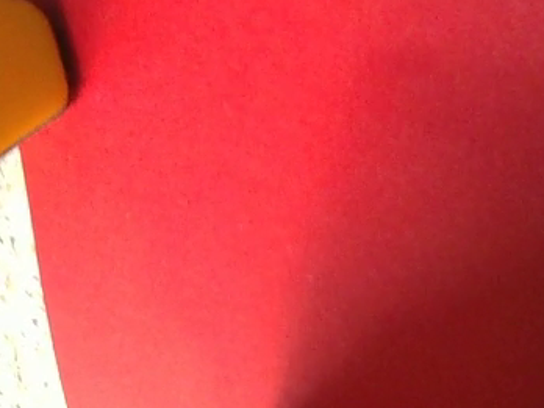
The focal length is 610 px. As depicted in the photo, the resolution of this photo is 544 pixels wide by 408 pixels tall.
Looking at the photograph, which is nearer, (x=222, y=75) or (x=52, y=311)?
(x=222, y=75)

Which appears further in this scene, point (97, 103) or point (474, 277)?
point (97, 103)

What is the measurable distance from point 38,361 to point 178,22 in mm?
90

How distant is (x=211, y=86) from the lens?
7.7 cm

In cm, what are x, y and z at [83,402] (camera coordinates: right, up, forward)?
(-3.9, -4.1, 12.4)

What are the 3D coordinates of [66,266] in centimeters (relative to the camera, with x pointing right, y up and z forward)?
(-3.8, -1.2, 11.2)

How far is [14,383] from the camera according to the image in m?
0.147

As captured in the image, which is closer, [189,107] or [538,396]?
[538,396]

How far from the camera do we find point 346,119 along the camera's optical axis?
0.066 metres

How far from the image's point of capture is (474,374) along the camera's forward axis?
0.207 ft

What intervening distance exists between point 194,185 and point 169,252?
13 millimetres

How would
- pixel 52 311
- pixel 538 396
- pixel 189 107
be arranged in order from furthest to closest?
pixel 52 311
pixel 189 107
pixel 538 396

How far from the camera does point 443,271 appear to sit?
0.063m

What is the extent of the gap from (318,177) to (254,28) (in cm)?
1.8

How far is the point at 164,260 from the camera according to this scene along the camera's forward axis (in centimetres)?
9.2

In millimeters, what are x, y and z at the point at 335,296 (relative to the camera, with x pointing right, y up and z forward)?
(7, -11, 72)

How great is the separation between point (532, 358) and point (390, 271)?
1.7 centimetres

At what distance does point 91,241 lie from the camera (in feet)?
0.341

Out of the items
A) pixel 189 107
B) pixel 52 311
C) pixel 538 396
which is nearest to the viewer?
pixel 538 396

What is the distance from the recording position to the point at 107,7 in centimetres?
8.5

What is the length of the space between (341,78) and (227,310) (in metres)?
0.037

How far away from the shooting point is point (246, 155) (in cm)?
7.6
